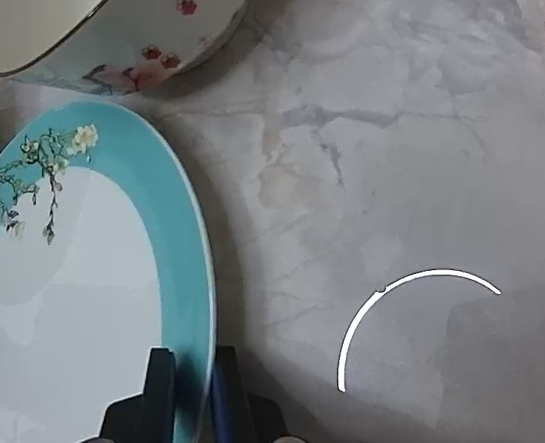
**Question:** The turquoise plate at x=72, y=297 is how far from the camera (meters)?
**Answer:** Around 0.167 meters

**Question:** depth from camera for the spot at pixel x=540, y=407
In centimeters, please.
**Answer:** Around 9.4 centimeters

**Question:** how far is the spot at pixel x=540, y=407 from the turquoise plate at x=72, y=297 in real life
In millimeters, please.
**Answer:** Around 166 millimeters

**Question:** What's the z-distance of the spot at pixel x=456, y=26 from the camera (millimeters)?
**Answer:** Around 128 millimeters

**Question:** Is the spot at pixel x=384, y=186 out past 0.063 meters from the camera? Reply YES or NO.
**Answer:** YES

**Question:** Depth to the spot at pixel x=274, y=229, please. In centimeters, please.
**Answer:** Around 14.4 centimeters

